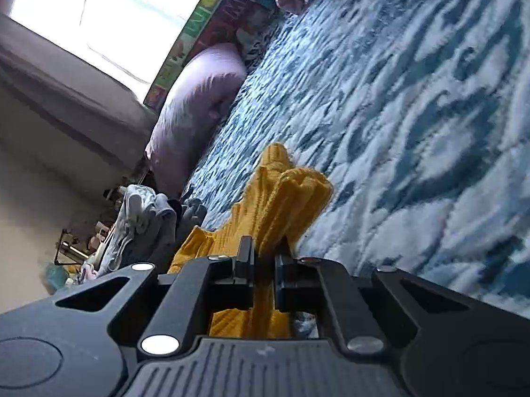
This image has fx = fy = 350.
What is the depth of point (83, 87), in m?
1.908
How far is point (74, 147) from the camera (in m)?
2.159
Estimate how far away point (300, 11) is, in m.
1.186
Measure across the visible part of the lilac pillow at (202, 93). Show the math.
True size ≈ 78.5 cm
Endpoints: (154, 179), (231, 44)
Apparent size = √((231 - 154)² + (179 - 44)²) = 155 px
